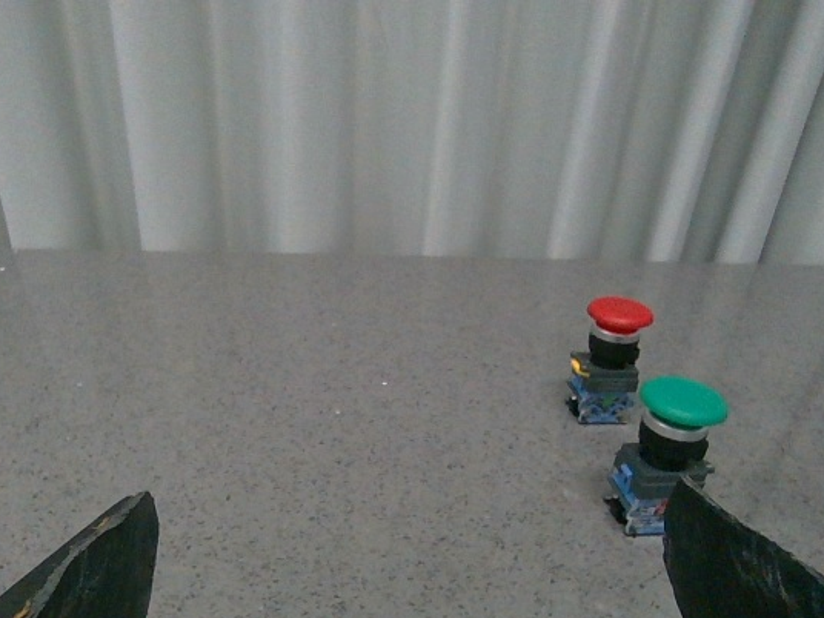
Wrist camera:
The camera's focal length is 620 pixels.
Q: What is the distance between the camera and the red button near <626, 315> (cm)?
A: The depth is 36.6 centimetres.
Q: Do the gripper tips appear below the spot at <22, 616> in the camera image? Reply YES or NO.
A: NO.
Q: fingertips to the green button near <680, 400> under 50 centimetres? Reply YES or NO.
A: YES
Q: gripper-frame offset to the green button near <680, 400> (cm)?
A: The TCP reaches the green button near <680, 400> after a tool-frame translation of 14.6 centimetres to the right, 8.4 centimetres down and 16.1 centimetres forward.
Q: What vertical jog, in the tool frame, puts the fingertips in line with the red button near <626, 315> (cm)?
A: In gripper coordinates, the vertical correction needed to align with the red button near <626, 315> is 8.4 centimetres down.
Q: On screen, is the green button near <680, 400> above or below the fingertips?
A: In the image, the green button near <680, 400> is above the fingertips.
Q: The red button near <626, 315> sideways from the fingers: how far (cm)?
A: For the red button near <626, 315>: 16.0 centimetres to the right.
